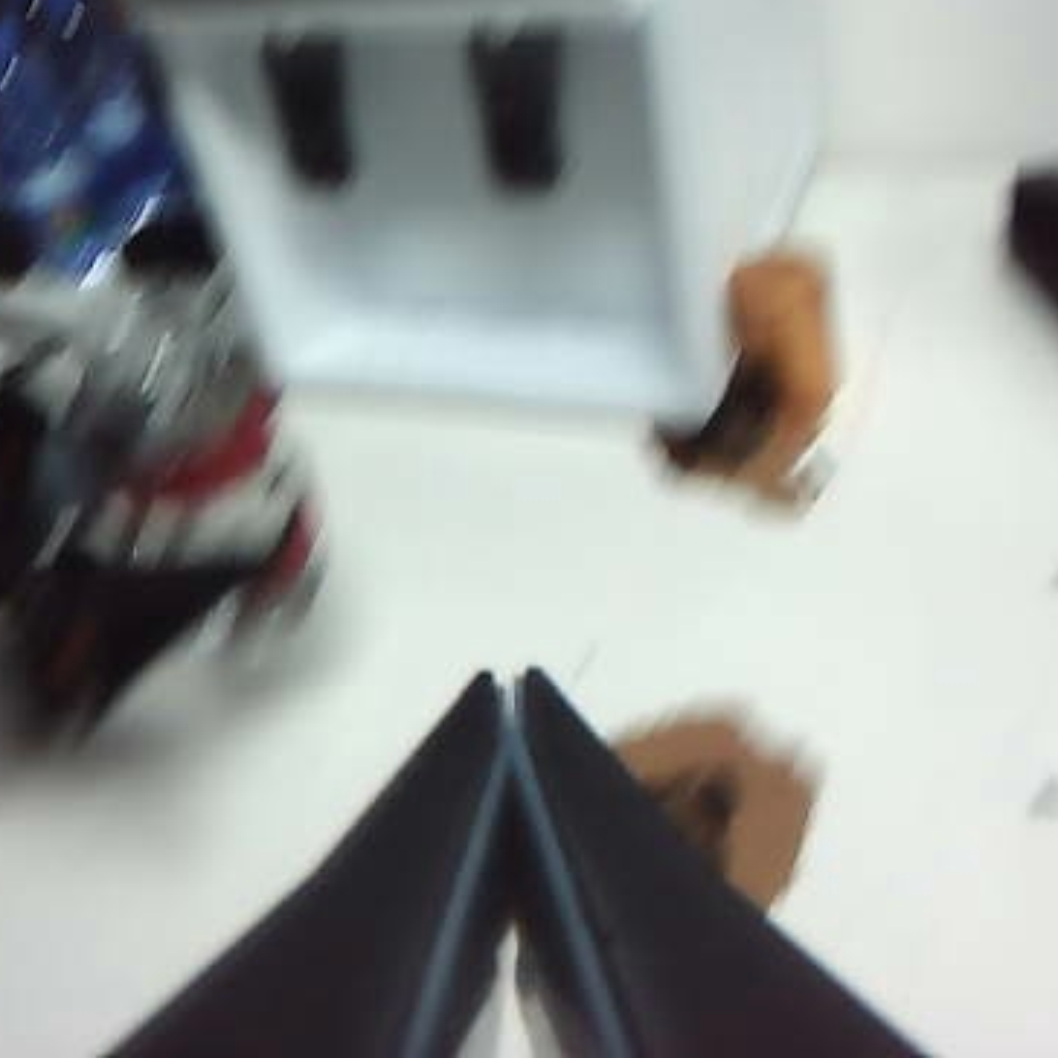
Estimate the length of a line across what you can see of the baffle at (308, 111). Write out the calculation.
Real size ≈ 3.4 cm
Opposite edges: (276, 115), (348, 108)
Size in pixels = √((348 − 276)² + (115 − 108)²) = 72 px
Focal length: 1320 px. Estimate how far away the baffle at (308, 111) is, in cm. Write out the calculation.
Depth = focal length × real size ÷ size in pixels = 1320 × 3.4 ÷ 72 = 62.3 cm
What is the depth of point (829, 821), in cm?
46.0
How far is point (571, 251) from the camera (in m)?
0.647
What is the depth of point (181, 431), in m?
0.444
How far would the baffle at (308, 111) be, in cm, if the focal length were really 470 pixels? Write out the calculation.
Depth = focal length × real size ÷ size in pixels = 470 × 3.4 ÷ 72 = 22.2 cm
